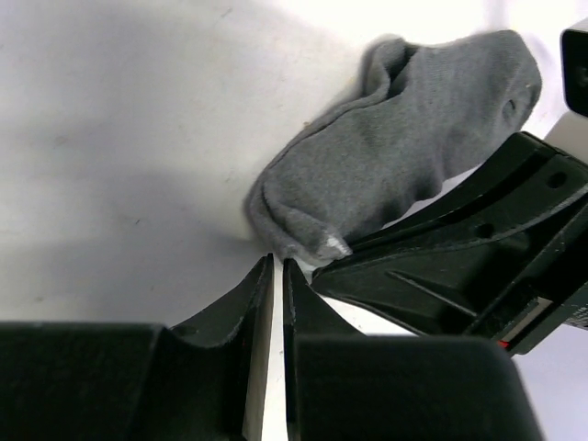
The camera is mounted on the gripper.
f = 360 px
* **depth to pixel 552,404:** 62.4 cm
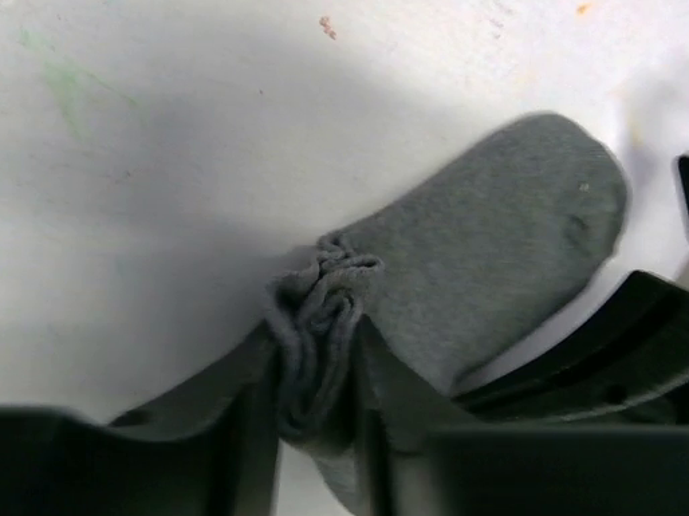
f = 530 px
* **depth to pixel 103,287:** 12.1 cm
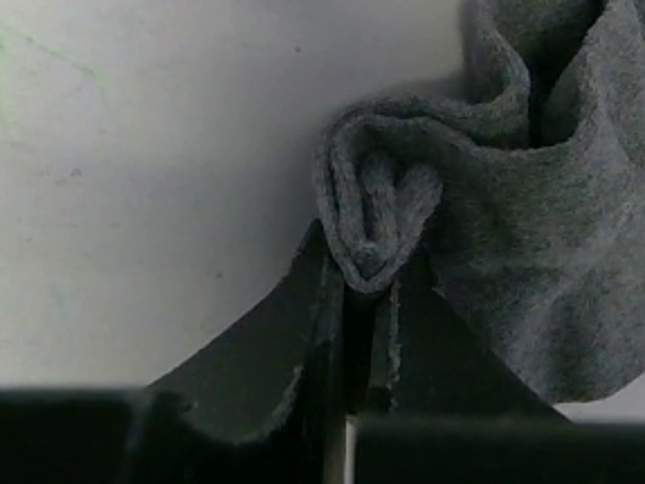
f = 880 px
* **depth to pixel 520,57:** 14.3 cm
